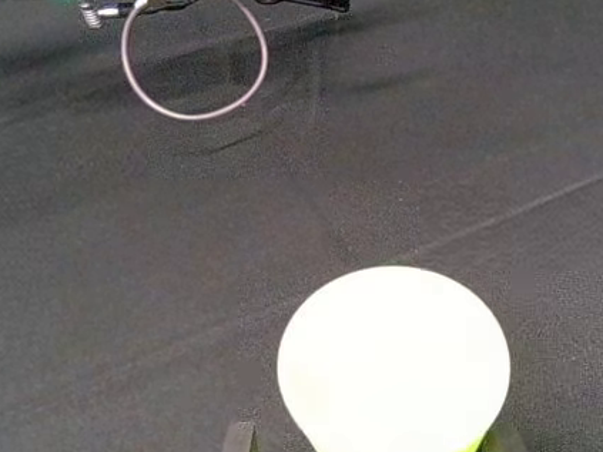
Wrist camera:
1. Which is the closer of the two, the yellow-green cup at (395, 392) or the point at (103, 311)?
the yellow-green cup at (395, 392)
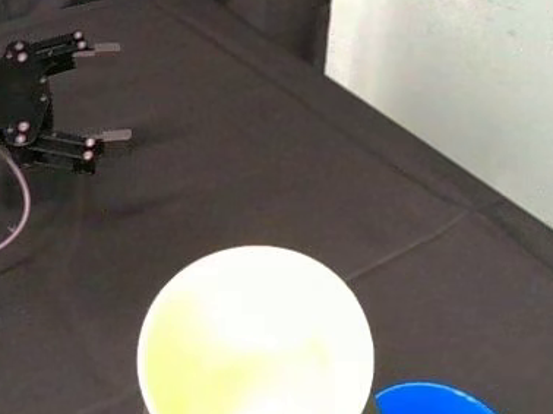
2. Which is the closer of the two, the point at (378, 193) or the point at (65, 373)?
the point at (65, 373)
